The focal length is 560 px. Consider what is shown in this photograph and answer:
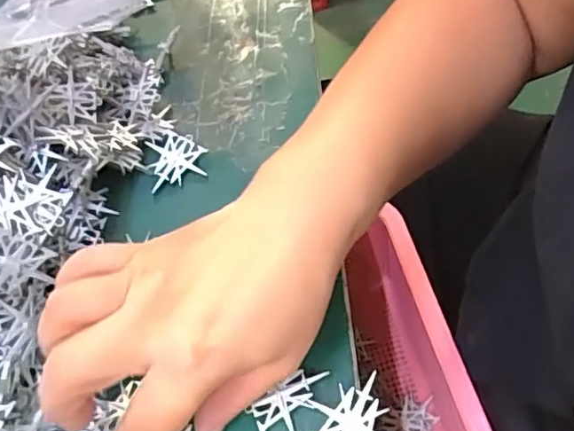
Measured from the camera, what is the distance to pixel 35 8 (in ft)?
1.144

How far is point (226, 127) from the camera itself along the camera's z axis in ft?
1.151

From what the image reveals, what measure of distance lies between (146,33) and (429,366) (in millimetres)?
319

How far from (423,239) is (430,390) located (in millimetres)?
138

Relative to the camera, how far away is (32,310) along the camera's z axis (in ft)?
0.878

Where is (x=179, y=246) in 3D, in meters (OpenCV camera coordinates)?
(-0.046, 0.013, 0.237)

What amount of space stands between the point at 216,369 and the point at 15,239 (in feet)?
0.369

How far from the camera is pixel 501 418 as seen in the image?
30.8 centimetres

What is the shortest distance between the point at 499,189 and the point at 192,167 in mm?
290

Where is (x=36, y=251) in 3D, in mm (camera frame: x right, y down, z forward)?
(-114, 16, 251)

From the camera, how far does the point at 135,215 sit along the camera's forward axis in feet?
1.058

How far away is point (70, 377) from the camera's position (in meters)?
0.204

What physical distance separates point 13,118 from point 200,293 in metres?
0.162

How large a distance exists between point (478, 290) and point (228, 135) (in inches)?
7.41

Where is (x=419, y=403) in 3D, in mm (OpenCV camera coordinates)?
(95, 136, 408)

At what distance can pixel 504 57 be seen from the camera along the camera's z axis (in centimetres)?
28.9

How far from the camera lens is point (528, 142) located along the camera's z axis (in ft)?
1.567

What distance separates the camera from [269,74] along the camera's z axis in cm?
36.7
